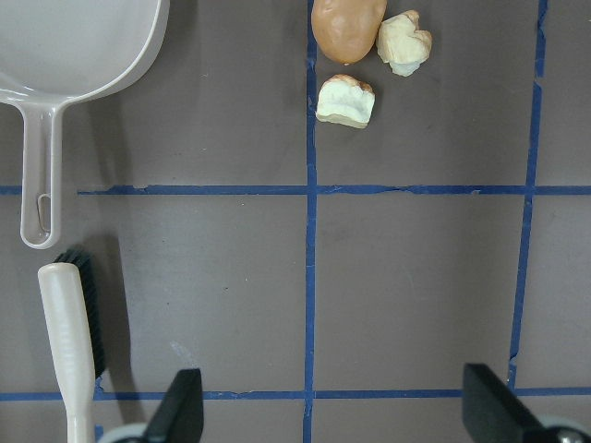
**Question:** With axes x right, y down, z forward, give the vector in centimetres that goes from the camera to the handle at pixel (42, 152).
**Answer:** -22.9, -6.2, 38.4

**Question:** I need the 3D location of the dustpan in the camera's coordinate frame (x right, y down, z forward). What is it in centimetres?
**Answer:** -23.1, -17.3, 43.3

